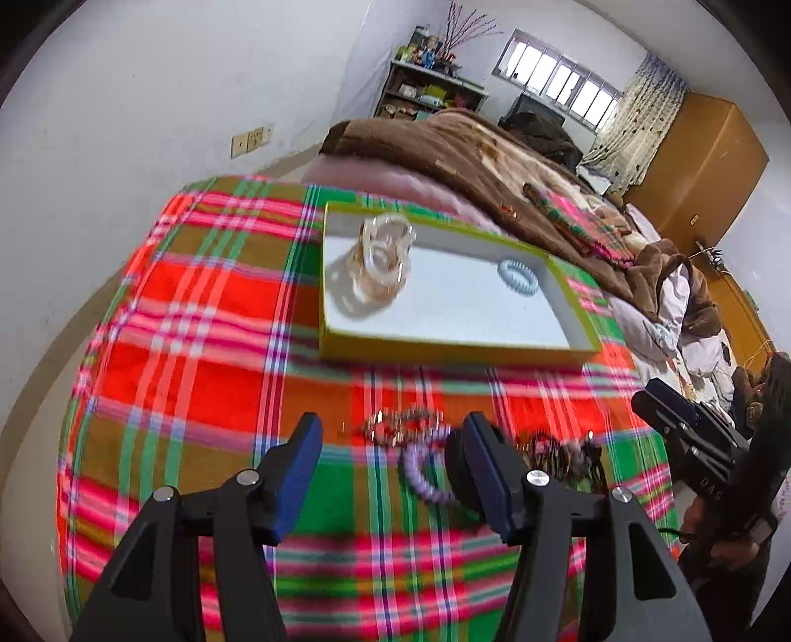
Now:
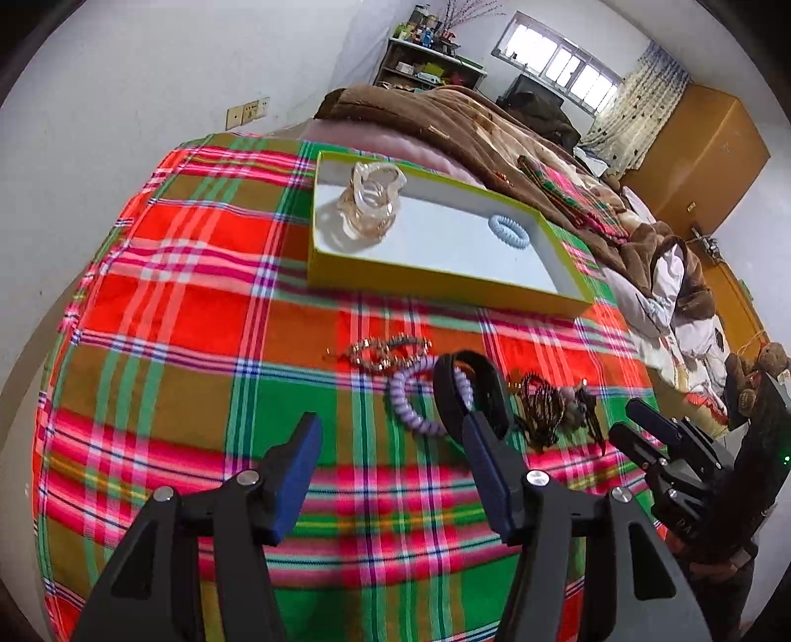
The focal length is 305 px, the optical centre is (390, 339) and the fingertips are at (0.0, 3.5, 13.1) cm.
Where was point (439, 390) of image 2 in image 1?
[449, 461]
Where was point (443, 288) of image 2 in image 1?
[454, 355]
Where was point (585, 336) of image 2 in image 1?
[592, 382]
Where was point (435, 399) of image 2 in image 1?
[446, 469]
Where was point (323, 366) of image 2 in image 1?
[339, 442]
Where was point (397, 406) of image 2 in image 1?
[411, 478]
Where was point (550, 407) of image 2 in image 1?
[556, 463]
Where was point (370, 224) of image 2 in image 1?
[380, 288]
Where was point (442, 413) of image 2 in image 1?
[453, 481]
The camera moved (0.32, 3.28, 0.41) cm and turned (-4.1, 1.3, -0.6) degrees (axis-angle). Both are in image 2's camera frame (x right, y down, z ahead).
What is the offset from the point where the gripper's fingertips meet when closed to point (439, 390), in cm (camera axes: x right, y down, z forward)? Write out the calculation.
Match in image 1: (449, 461)
Lens distortion: too large to triangulate
Estimated depth: about 16.7 cm
Right of the camera = (x - centre x) * depth / focal length = (439 - 390) * 16.7 / 305 = 2.7 cm
Down from the camera = (y - centre y) * depth / focal length = (390 - 339) * 16.7 / 305 = 2.8 cm
Offset = (right, down, depth) - fingertips = (2.7, 2.8, 16.7) - (0.0, 3.5, 13.1) = (2.7, -0.7, 3.6) cm
Would closing now pinch that exact spot? no
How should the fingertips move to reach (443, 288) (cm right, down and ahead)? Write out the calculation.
Match in image 1: (454, 355)
Lens distortion: small
With the camera's turn undone = (454, 355) rotated by (4.1, -1.3, 0.6) degrees = (447, 334)
Parallax in y = 334 - 288 = 46 px
Pixels from centre = 334 - 339 = -5 px
Depth = (focal length * move down - pixels from centre * move ahead) / parallax = (305 * 3.28 - (-5) * 0.41) / 46 = (1000.4 - (-2.05)) / 46 = 1002.45 / 46 = 21.8 cm
Right of the camera: about 3.8 cm
Down from the camera: about -3.8 cm
Offset = (right, down, depth) - fingertips = (3.8, -3.8, 21.8) - (0.0, 3.5, 13.1) = (3.8, -7.3, 8.7) cm
Would closing now pinch that exact spot? no
